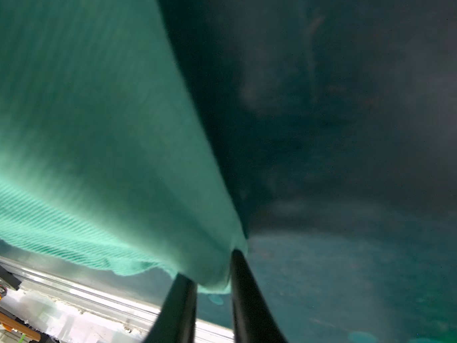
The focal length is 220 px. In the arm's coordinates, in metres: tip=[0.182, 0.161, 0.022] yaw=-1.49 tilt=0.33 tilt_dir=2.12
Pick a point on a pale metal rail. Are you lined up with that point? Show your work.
Pale metal rail: at (96, 293)
Going straight down, the gripper lands at: (217, 229)
Gap right in the image: about -0.137 m
Gap up in the image: about -0.179 m
Image right, in the arm's axes = (cos(yaw), sin(yaw)) = (cos(-1.49), sin(-1.49)) = (0.081, -0.997)
Image up, in the arm's axes = (-sin(yaw), cos(yaw)) = (0.997, 0.081)
Move = gap right * image right + gap up * image up = -0.137 * (0.081, -0.997) + (-0.179) * (0.997, 0.081) = (-0.190, 0.122) m
Goal = tip + move = (0.182, 0.161) + (-0.190, 0.122) = (-0.008, 0.283) m
Distance to move = sqrt((-0.190)^2 + 0.122^2) = 0.226 m
Lined up (within 0.02 m)? 0.226 >= 0.02, so no
